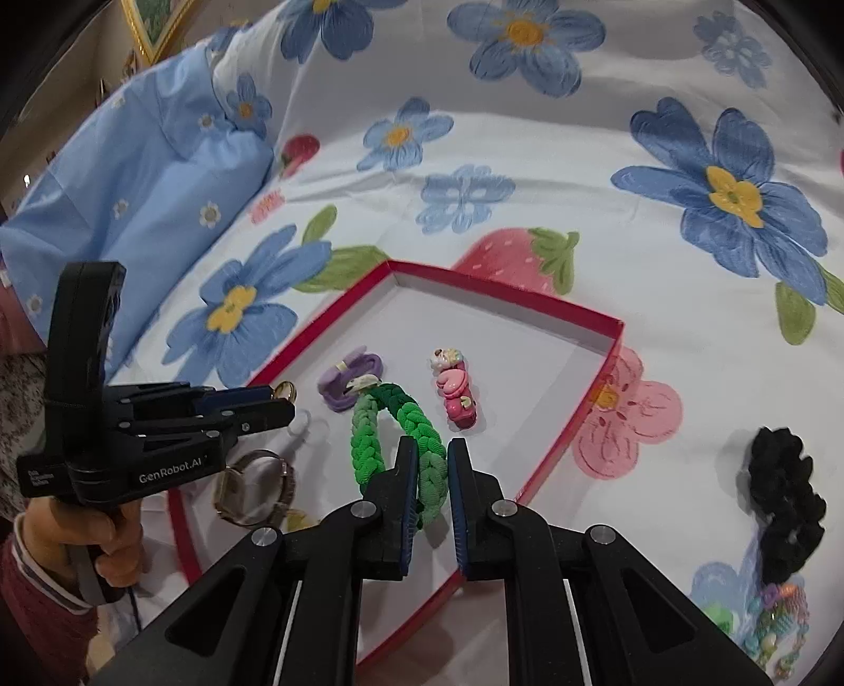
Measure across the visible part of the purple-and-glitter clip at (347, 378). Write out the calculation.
Real size ~ 4.9 cm
Edges: (325, 401), (373, 353)
Size in the image = sqrt((373 - 325)**2 + (401 - 353)**2) = 68 px
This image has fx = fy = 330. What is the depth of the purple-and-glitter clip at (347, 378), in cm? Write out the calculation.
Depth = focal length * real size / size in the image = 330 * 4.9 / 68 = 23.8 cm
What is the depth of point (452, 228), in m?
0.314
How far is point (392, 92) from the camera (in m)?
0.344
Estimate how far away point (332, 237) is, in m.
0.361
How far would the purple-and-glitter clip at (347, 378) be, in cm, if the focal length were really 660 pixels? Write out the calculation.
Depth = focal length * real size / size in the image = 660 * 4.9 / 68 = 47.6 cm
